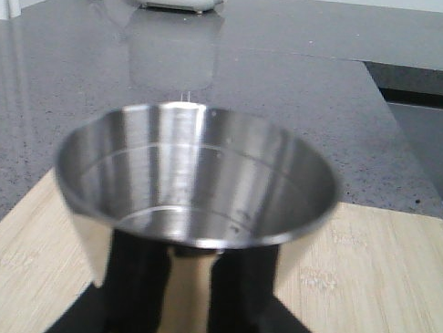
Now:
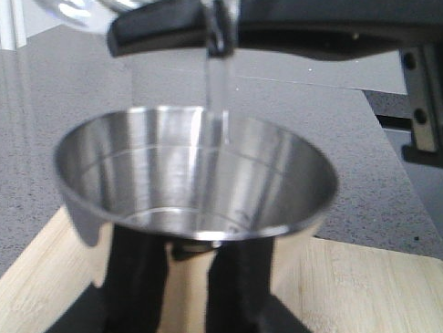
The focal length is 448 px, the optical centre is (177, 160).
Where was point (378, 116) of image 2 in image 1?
[381, 89]
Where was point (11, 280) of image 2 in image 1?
[0, 235]
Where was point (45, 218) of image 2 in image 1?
[36, 179]
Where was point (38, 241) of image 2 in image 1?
[29, 198]
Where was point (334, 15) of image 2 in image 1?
moved
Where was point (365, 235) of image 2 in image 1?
[364, 198]
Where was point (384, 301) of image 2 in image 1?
[384, 258]
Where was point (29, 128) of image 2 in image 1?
[22, 93]
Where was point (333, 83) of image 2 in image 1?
[334, 54]
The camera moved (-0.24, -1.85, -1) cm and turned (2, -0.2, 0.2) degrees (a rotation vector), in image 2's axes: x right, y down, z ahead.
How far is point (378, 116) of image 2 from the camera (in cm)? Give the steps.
Same point in image 1: (381, 89)
Lens distortion: small
Corrected for the turn = (381, 89) rotated by (-2, 0.2, -0.2) degrees = (382, 104)
Disparity in y = 104 - 116 = -12 px
Pixels from centre = 104 - 160 = -56 px
Depth = (focal length * move down - pixels from centre * move ahead) / disparity = (448 * (-1.85) - (-56) * (-1)) / (-12) = (-828.8 - 56) / (-12) = -884.8 / (-12) = 73.7 cm
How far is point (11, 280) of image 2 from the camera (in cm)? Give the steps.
Same point in image 1: (0, 235)
Lens distortion: small
Corrected for the turn = (0, 235) rotated by (-2, 0.2, -0.2) degrees = (1, 252)
Disparity in y = 252 - 280 = -28 px
Pixels from centre = 252 - 160 = 92 px
Depth = (focal length * move down - pixels from centre * move ahead) / disparity = (448 * (-1.85) - 92 * (-1)) / (-28) = (-828.8 - (-92)) / (-28) = -736.8 / (-28) = 26.3 cm
